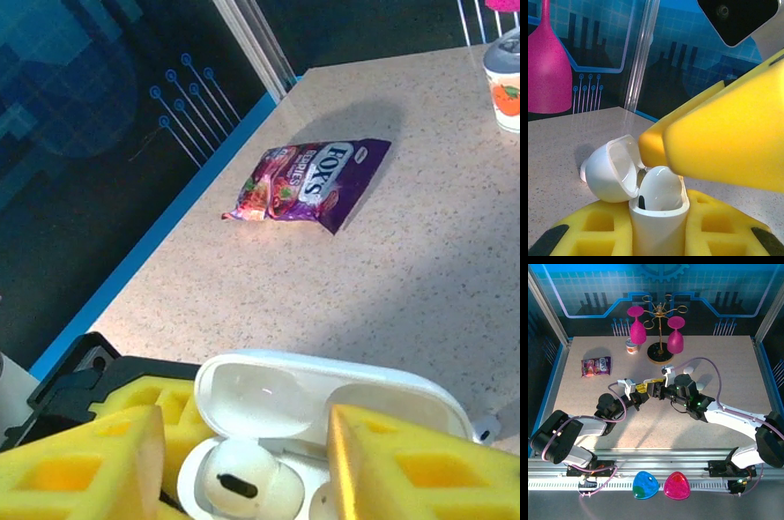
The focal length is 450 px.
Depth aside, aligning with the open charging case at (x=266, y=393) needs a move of 0.005 metres to the right and 0.001 metres up.
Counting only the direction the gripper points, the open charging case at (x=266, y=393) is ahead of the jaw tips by 0.009 metres.
